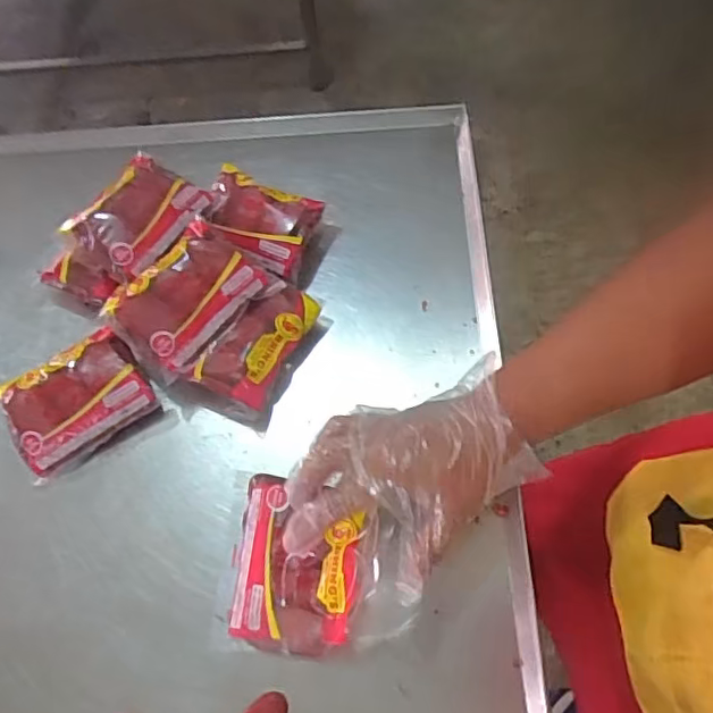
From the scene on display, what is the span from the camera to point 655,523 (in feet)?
1.81

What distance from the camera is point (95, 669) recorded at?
21.72 inches

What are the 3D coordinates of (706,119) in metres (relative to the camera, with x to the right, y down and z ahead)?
(0.951, -0.643, 1.788)

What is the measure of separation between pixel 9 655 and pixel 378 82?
70.69 inches

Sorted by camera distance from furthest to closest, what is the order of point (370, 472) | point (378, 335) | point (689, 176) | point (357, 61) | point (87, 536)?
point (357, 61), point (689, 176), point (378, 335), point (87, 536), point (370, 472)

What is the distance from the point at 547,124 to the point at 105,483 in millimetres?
1551

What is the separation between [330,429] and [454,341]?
0.18 metres

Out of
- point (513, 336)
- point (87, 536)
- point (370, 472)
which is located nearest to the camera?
point (370, 472)

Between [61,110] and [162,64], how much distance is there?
44.0 cm

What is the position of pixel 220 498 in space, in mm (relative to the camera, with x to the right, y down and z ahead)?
(-125, 131, 605)

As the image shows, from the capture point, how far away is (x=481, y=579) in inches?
26.84

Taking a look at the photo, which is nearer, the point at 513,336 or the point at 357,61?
the point at 513,336

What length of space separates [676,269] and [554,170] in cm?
136.7

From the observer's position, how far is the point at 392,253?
0.71 meters

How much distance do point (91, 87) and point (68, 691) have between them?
6.256 ft

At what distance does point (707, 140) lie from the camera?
5.809 feet

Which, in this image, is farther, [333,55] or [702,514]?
[333,55]

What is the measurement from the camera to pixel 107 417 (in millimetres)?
608

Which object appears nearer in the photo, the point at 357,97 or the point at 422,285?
the point at 422,285

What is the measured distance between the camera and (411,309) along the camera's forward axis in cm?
67.6

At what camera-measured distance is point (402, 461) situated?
20.13 inches

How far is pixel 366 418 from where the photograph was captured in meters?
0.54

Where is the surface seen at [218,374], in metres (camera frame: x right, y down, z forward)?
(-0.128, 0.016, 0.609)
